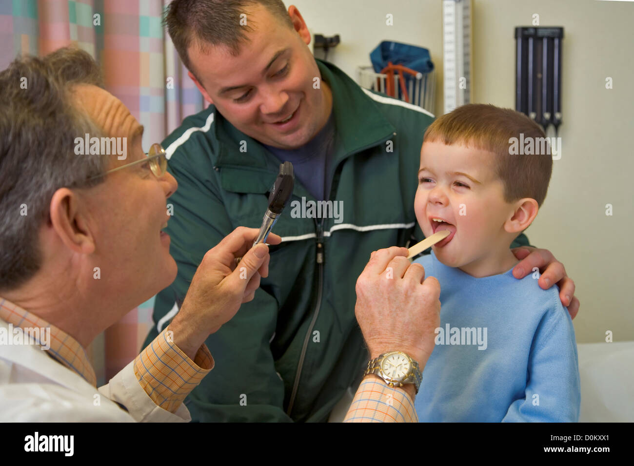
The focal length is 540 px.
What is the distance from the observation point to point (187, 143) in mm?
1316

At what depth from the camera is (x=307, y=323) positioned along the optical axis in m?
1.23

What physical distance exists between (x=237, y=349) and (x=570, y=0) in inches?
45.2

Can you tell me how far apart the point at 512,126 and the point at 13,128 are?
77 centimetres

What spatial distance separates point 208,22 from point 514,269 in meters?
0.80

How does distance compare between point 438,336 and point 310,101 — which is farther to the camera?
point 310,101

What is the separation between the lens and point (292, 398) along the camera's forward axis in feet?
4.11

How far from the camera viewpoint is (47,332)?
73 cm

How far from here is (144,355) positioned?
95cm

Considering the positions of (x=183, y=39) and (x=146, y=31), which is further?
(x=146, y=31)

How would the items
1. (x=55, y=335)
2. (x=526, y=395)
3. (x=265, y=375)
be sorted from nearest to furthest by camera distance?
(x=55, y=335) → (x=526, y=395) → (x=265, y=375)

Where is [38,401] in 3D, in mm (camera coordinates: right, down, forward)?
(-317, 193, 612)

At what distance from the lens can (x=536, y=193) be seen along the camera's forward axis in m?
0.99

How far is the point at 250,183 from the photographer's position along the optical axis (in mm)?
1236

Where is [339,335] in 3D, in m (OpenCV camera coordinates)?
(0.05, 0.24, 1.23)

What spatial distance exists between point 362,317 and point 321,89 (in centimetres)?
68

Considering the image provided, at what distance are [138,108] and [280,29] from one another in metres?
0.67

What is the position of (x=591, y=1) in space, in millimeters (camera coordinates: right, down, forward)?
(663, -560, 1296)

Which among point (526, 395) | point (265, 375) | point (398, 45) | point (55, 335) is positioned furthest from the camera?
point (398, 45)

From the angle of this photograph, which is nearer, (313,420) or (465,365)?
(465,365)

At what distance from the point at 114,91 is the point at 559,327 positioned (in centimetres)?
138

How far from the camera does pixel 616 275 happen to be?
132 centimetres

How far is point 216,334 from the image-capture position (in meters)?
1.17
